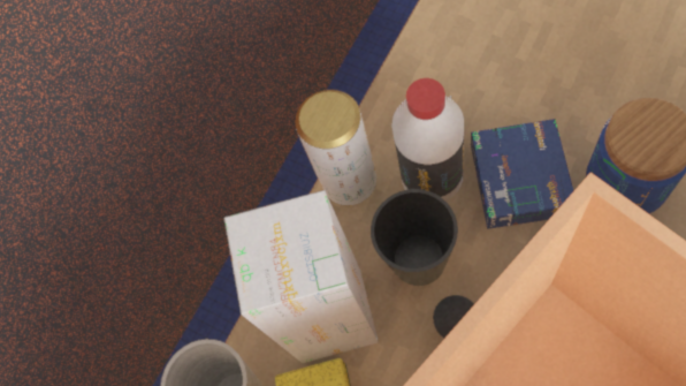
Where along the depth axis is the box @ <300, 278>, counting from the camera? 462 millimeters
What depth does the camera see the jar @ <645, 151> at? 566 millimeters
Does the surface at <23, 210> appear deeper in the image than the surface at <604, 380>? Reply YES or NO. YES
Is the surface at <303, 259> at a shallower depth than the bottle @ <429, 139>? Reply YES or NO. YES
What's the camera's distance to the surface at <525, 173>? 645 millimeters
